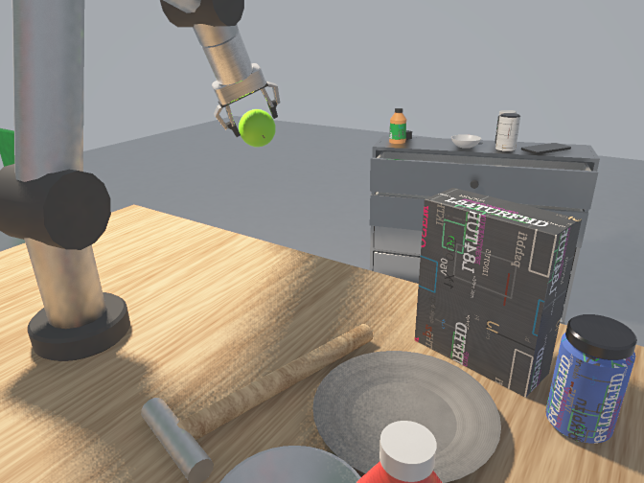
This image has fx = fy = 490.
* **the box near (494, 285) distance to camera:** 0.550 m
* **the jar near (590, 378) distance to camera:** 0.470 m
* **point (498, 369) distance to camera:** 0.580 m
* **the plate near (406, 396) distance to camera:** 0.565 m
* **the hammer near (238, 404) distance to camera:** 0.532 m
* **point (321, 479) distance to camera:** 0.457 m
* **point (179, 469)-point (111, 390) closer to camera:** point (179, 469)
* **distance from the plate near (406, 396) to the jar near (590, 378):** 0.189 m
